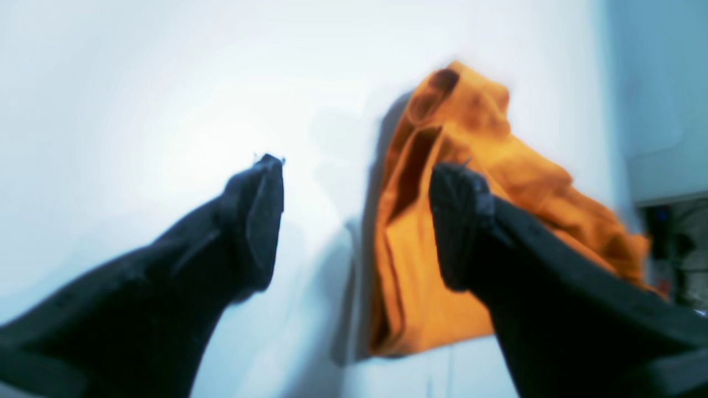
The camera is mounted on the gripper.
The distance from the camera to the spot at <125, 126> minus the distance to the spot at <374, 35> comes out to -3 inches.
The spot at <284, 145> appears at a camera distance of 5 inches.
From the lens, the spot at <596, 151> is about 16 inches away.
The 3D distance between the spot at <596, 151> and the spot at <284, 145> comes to 18 inches.
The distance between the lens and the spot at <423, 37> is 8 inches.
